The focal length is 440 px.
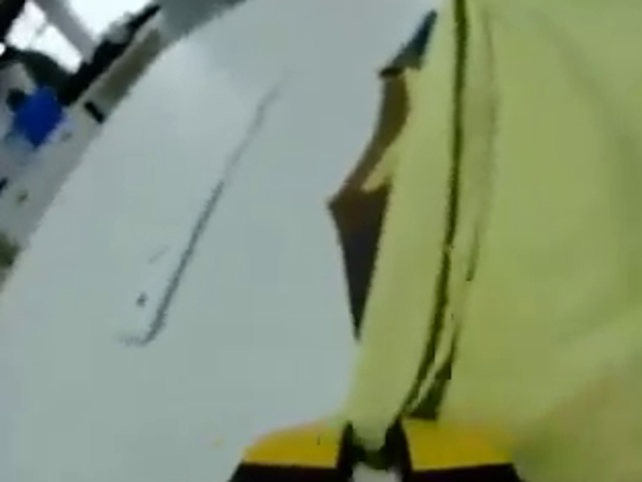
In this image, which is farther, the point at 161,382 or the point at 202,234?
the point at 202,234

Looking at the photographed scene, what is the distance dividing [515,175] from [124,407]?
0.24 meters

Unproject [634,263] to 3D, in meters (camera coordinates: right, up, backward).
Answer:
(0.097, -0.007, -0.110)

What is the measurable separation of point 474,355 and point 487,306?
1.7 centimetres

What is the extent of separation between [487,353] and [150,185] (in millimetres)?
368

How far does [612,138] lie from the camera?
0.14 m

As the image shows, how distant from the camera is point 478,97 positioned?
0.618 ft

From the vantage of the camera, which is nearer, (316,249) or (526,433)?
(526,433)

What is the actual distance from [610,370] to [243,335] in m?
0.16

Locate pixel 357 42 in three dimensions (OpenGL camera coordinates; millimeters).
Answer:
(28, 169, -342)

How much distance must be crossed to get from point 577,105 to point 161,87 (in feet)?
2.28

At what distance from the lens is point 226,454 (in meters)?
0.17

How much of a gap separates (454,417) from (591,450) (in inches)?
1.71

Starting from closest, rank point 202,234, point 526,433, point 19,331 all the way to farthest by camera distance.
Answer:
1. point 526,433
2. point 202,234
3. point 19,331

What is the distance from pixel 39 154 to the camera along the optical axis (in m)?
1.80

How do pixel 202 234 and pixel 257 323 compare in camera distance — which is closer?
pixel 257 323

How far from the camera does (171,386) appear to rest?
21.4 centimetres

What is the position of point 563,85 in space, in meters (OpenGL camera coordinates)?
(0.111, 0.073, -0.170)

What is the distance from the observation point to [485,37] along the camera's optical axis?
0.22 meters

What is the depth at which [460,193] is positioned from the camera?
0.16 metres

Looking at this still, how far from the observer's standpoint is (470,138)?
0.573ft

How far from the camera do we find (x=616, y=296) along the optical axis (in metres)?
0.11

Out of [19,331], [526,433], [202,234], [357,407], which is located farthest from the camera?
[19,331]
